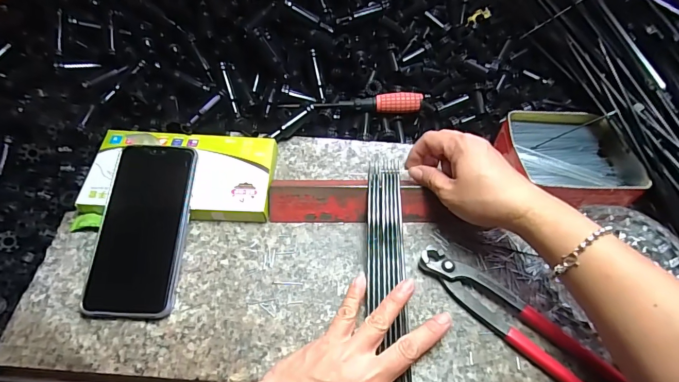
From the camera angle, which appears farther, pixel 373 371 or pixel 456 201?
pixel 456 201

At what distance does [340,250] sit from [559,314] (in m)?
0.204

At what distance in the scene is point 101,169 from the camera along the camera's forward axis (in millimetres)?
395

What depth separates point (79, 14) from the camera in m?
0.462

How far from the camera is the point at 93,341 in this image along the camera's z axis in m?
0.324

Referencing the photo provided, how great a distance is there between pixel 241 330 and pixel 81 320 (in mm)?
134

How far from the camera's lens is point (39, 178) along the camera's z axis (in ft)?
1.297

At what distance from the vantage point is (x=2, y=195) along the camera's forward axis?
0.372 metres

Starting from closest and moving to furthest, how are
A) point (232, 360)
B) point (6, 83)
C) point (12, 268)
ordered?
point (232, 360)
point (12, 268)
point (6, 83)

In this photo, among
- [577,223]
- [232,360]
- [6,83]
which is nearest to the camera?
[577,223]

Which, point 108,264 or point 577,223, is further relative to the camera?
point 108,264

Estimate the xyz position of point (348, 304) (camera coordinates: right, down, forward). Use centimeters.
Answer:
(0.7, 9.3, 32.9)

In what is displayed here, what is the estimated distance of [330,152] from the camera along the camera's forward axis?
0.445 metres

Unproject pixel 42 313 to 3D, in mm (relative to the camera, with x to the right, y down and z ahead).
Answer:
(-250, 103, 335)

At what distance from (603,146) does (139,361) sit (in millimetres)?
503

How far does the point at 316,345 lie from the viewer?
30.5 centimetres

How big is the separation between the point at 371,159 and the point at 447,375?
22.6cm

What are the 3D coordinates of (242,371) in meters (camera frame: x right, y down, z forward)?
(-0.077, 0.143, 0.315)

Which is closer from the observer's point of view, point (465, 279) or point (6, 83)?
point (465, 279)

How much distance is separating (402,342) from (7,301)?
339mm

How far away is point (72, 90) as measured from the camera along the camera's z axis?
42.1 centimetres

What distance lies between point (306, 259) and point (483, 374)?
0.580 feet

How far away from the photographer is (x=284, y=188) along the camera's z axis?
38.4 cm
